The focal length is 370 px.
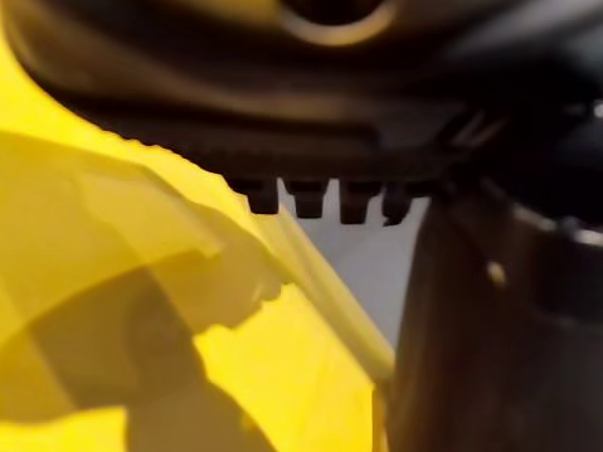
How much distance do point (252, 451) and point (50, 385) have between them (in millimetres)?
47

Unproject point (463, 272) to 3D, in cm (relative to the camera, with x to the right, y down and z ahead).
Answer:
(2.2, 0.6, 4.8)

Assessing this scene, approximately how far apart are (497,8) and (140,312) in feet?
0.299

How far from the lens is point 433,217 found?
56mm

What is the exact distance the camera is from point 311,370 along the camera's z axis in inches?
5.78

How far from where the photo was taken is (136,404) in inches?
3.05

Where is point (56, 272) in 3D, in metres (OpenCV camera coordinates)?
(-0.054, 0.011, 0.086)

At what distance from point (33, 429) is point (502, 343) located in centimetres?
7.4

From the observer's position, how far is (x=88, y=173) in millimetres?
119

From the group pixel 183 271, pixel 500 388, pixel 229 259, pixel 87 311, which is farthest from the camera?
pixel 229 259

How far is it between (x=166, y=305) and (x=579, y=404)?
92 mm

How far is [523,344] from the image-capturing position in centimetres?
4.2

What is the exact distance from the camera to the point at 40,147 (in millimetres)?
111

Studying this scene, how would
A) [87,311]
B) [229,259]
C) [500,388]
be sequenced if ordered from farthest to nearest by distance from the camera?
[229,259] → [87,311] → [500,388]

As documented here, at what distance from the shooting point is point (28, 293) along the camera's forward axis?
78mm

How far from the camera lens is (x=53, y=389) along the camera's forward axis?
0.227ft

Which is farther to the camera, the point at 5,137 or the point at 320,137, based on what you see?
the point at 5,137

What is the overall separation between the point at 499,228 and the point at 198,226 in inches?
5.03

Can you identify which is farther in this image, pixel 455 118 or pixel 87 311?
pixel 87 311

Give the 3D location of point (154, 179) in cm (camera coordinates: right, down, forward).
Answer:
(-5.5, -1.7, 14.7)

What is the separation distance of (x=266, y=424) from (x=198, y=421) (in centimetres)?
2.3

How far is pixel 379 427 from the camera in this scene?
15.2 cm

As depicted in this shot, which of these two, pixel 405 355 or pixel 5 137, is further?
pixel 5 137
